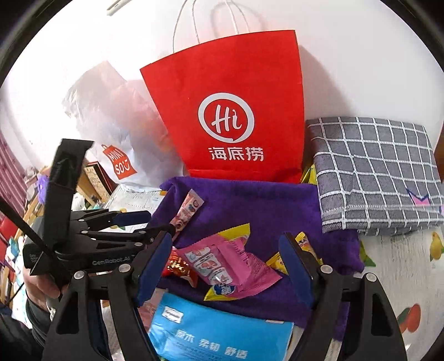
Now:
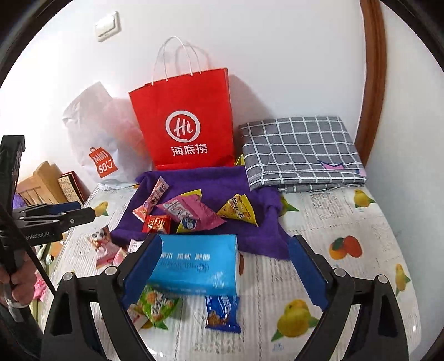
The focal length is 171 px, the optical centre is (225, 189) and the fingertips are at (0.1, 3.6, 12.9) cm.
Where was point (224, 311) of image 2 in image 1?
out of view
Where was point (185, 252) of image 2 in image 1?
[212, 341]
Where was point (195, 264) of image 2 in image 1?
[223, 359]
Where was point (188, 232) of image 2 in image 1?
[221, 301]
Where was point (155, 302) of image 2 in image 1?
out of view
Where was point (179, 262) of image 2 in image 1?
[202, 351]
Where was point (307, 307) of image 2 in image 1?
out of view
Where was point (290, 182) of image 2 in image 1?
[378, 226]
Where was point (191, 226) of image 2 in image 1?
[228, 291]
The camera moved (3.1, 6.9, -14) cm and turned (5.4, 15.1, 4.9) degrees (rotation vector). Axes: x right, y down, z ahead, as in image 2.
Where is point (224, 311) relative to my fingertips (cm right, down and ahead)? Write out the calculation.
Same point in image 1: out of view, so can't triangulate
Depth: about 20.6 cm
Right of the camera: about -0.2 cm
Down from the camera: about 18.1 cm
Offset = (right, down, depth) - fingertips = (-0.2, 18.1, 20.6) - (0.1, 3.6, 12.9) = (-0.3, 14.5, 7.7) cm
Between the fingers? no
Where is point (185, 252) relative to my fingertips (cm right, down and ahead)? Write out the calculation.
Same point in image 1: (212, 341)
Lens distortion: too large to triangulate
Depth: about 24.1 cm
Right of the camera: about -6.1 cm
Down from the camera: about 9.6 cm
Offset = (right, down, depth) - fingertips = (-6.1, 9.6, 24.1) - (0.1, 3.6, 12.9) = (-6.2, 6.0, 11.2) cm
Between the fingers? no
